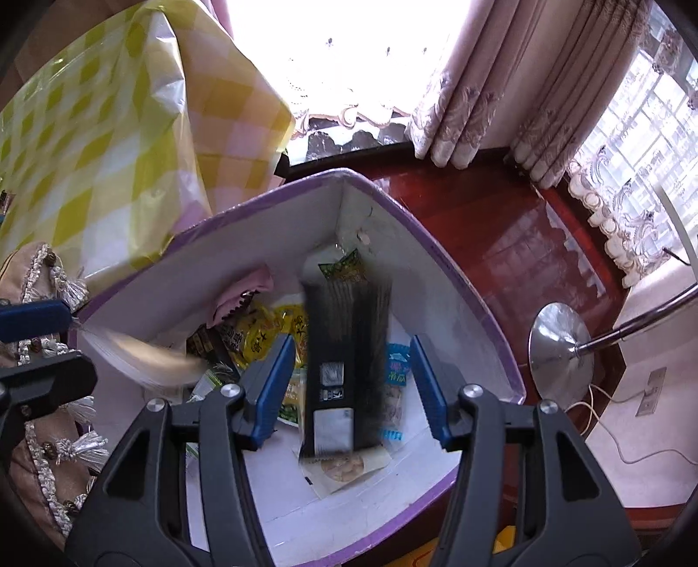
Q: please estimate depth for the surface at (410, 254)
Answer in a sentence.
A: In this image, the depth of the surface at (410, 254) is roughly 23.0 centimetres.
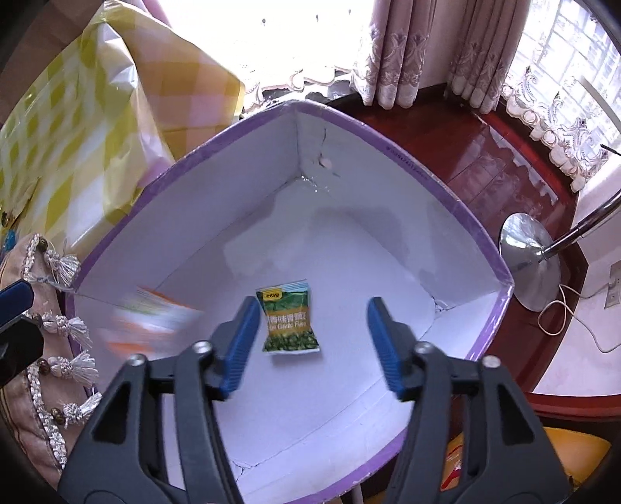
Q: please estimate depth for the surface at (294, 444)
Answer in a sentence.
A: In this image, the depth of the surface at (294, 444) is roughly 17.9 centimetres.
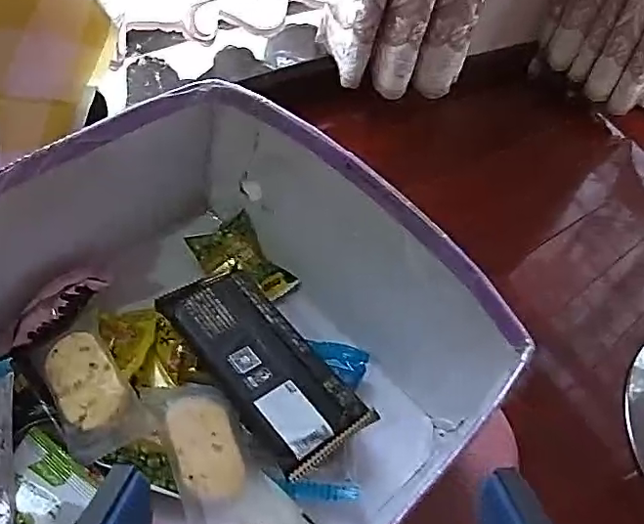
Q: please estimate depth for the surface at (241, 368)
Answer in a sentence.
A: In this image, the depth of the surface at (241, 368) is roughly 31.8 centimetres.
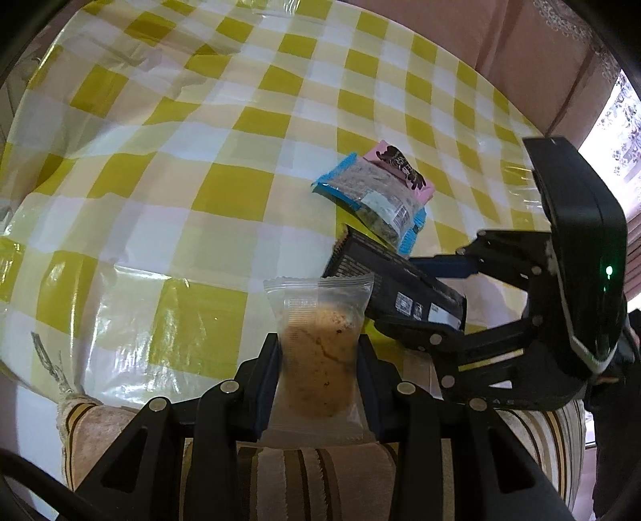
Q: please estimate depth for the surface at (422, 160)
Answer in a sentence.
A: In this image, the depth of the surface at (422, 160) is roughly 29.1 centimetres.
